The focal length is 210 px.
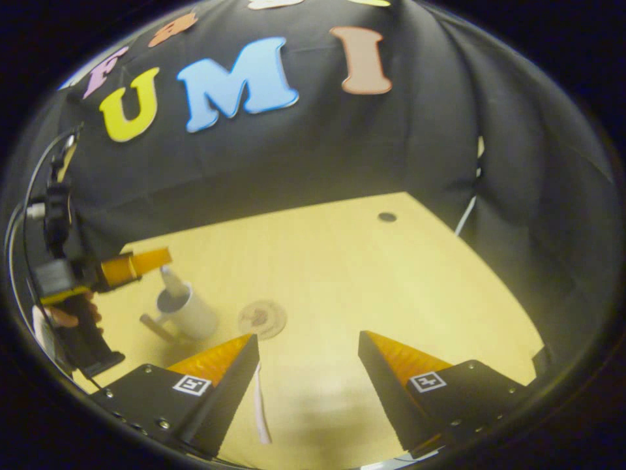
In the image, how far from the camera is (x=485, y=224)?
0.545 m

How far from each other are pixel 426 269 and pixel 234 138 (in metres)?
0.586

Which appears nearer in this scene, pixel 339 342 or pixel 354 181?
pixel 339 342

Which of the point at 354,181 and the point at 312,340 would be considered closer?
the point at 312,340

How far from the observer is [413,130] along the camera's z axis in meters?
0.517

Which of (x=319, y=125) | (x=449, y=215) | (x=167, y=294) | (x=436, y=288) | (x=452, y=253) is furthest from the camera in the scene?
(x=449, y=215)

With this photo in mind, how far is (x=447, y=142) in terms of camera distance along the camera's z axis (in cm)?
50.9

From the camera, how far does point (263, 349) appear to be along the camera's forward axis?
0.264 metres

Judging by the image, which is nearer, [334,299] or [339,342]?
[339,342]

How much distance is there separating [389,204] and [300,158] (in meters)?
0.297

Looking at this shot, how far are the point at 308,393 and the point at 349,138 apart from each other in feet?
2.071

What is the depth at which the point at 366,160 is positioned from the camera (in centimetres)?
57.9

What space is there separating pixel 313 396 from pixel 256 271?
29.8 cm

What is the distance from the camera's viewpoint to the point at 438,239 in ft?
1.459

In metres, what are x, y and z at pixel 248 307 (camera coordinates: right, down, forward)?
(-0.113, 0.141, 0.341)

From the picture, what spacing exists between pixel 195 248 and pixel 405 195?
0.671 m

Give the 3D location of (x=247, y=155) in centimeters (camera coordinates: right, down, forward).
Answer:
(-17.7, -25.4, 54.4)

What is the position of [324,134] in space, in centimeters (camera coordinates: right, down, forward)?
(3.3, -30.6, 52.1)

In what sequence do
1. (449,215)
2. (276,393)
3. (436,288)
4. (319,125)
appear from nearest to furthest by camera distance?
(276,393) → (436,288) → (319,125) → (449,215)

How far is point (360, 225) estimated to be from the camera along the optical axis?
531 millimetres

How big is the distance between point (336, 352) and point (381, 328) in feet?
0.260

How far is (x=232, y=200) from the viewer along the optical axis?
625 millimetres

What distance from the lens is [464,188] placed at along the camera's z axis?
59.0 centimetres
